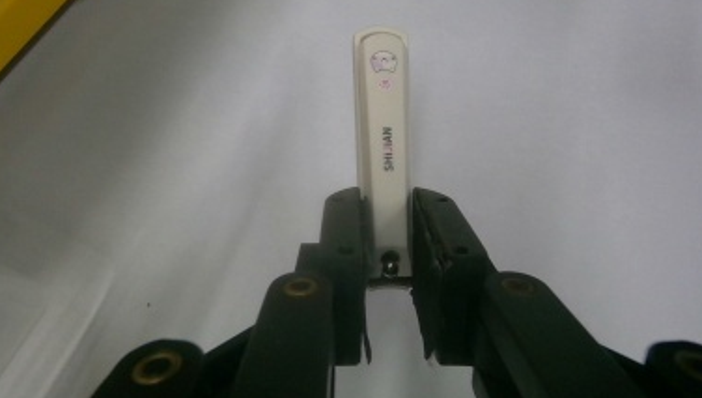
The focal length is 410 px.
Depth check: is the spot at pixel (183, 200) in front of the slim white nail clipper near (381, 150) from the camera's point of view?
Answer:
No
